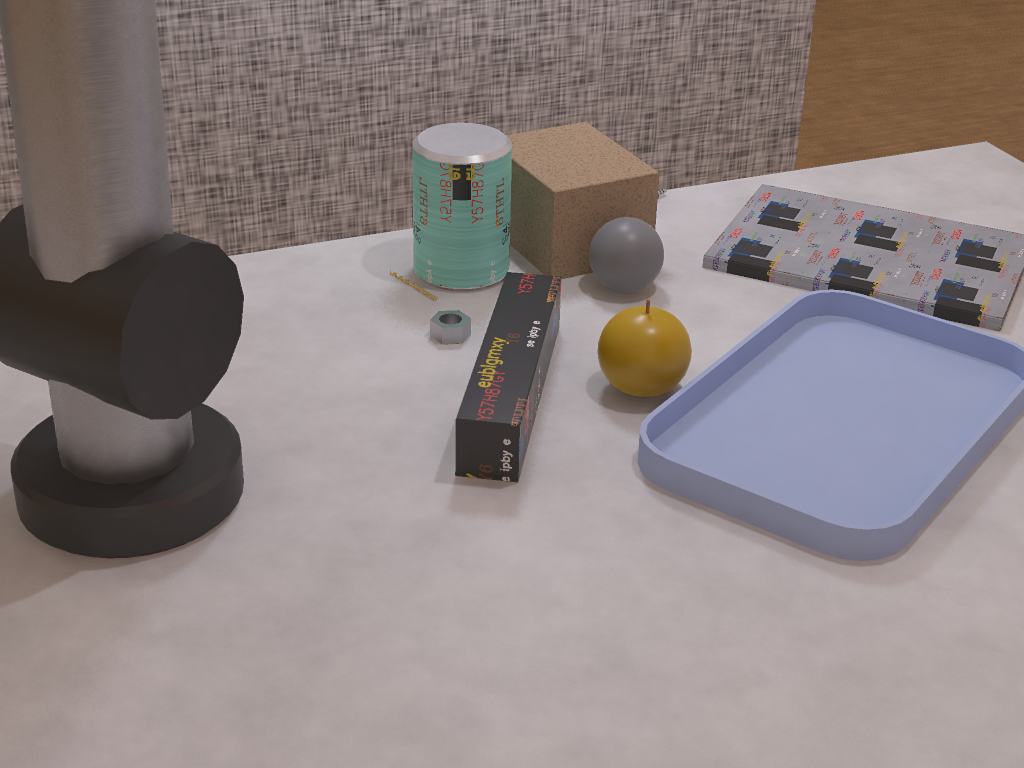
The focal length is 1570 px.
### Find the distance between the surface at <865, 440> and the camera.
1015 mm.

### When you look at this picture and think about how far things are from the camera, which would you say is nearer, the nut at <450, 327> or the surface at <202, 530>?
The surface at <202, 530>.

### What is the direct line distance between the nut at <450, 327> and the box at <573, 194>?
151 mm.

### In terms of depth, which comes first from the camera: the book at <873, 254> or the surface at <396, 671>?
The surface at <396, 671>.

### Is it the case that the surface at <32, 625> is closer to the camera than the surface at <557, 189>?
Yes.

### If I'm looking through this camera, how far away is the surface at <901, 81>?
4094 mm.

